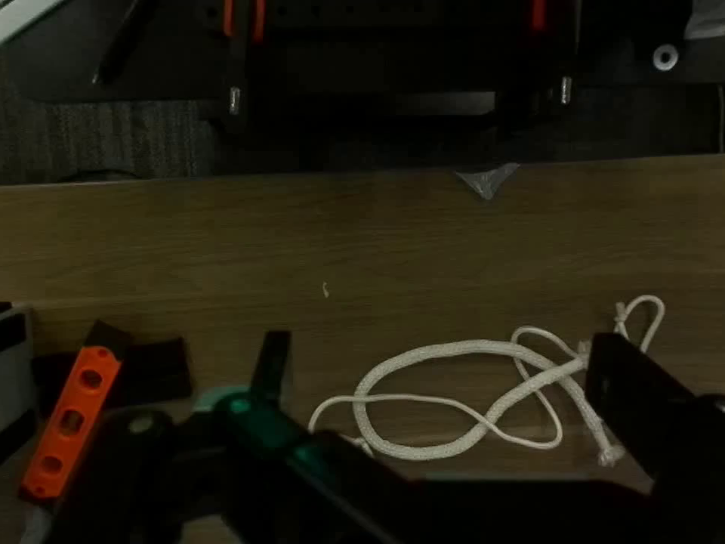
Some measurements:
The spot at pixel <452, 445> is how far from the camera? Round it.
It's about 61 cm away.
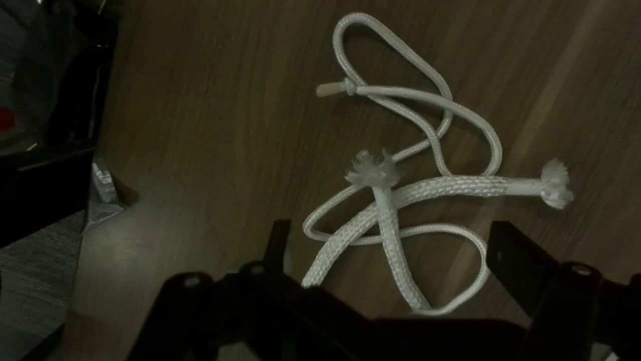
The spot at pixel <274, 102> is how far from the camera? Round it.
It's about 26 cm away.
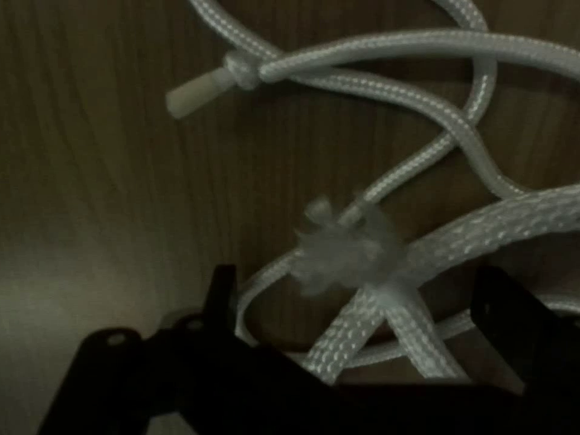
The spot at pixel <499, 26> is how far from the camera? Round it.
It's about 13 cm away.
